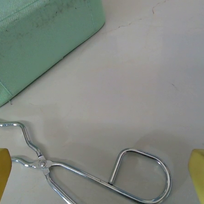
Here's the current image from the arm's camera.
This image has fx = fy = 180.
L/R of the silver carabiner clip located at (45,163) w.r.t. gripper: left
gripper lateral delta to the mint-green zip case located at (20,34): 8.7 cm to the left
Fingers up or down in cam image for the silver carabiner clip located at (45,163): down
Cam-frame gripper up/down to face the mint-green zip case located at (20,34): up
